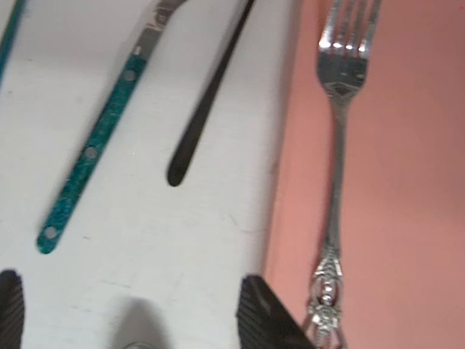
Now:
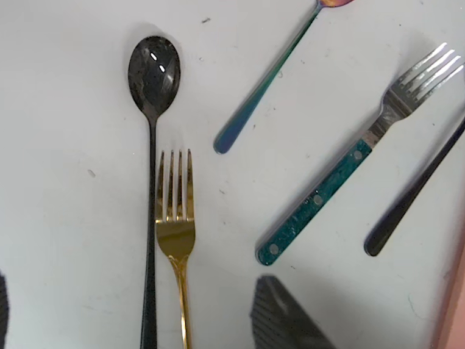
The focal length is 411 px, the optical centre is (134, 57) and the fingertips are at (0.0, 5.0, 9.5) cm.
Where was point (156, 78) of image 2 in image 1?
out of view
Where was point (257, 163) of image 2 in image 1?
[22, 135]
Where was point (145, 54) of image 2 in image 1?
out of view
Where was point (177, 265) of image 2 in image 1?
out of view
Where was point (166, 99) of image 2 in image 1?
out of view
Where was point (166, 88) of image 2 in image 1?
out of view
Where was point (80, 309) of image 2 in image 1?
out of view
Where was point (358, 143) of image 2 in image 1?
[129, 60]
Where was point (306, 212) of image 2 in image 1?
[81, 173]
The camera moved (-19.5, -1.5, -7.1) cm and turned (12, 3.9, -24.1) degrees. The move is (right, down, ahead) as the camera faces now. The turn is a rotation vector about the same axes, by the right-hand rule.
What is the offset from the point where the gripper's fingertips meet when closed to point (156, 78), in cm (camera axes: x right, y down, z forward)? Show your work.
In image 1: out of view, so can't triangulate
Estimated depth ≈ 29.4 cm
Right of the camera = (x - centre x) · depth / focal length = (156 - 134) · 29.4 / 411 = 1.6 cm
Down from the camera = (y - centre y) · depth / focal length = (78 - 57) · 29.4 / 411 = 1.5 cm
From the fingertips = (right, down, depth) - fingertips = (1.6, 1.5, 29.4) - (0.0, 5.0, 9.5) = (1.6, -3.5, 19.9) cm
Would the fingertips close on that exact spot? no
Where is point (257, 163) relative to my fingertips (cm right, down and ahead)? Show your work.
In image 1: (22, 135)
Lens distortion: small
Without the rotation = (22, 135) rotated by (-12, -3.9, 24.1) degrees = (-57, 165)
Shift in x = -57 - 257 = -314 px
Pixels from centre = -57 - 134 = -191 px
Depth = (focal length · move right - pixels from centre · move ahead) / shift = (411 · (-19.5) - (-191) · (-7.1)) / (-314) = (-8014.5 - 1356.1) / (-314) = -9370.6 / (-314) = 29.8 cm
Right of the camera ≈ 9.0 cm
Down from the camera ≈ 7.2 cm
From the fingertips = (right, down, depth) - fingertips = (9.0, 7.2, 29.8) - (0.0, 5.0, 9.5) = (9.0, 2.2, 20.3) cm
Would the fingertips close on that exact spot? no
